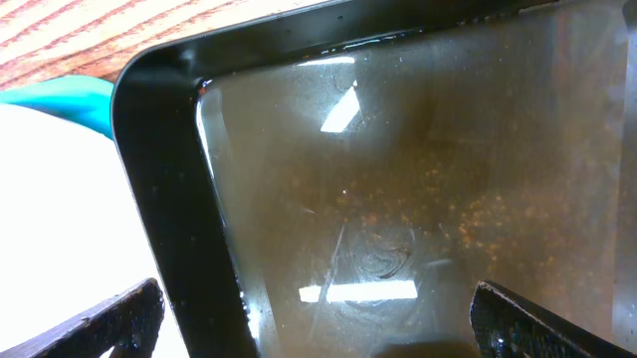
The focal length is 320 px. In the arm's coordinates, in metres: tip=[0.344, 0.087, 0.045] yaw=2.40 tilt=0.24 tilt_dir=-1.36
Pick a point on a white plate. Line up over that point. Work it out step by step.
White plate: at (60, 219)
Where the gripper would land: (339, 222)
Gap right in the image ≈ -0.156 m
Gap up in the image ≈ -0.012 m
Image right, in the arm's axes = (cos(yaw), sin(yaw)) = (cos(2.40), sin(2.40)) = (-0.737, 0.675)
Image up, in the arm's axes = (-sin(yaw), cos(yaw)) = (-0.675, -0.737)
Move = gap right × image right + gap up × image up = -0.156 × (-0.737, 0.675) + (-0.012) × (-0.675, -0.737) = (0.123, -0.096) m
Target = tip + move = (0.344, 0.087) + (0.123, -0.096) = (0.467, -0.009) m
Distance to move = √(0.123² + (-0.096)²) = 0.156 m
Lined up already (within 0.02 m)? 0.156 ≥ 0.02, so no
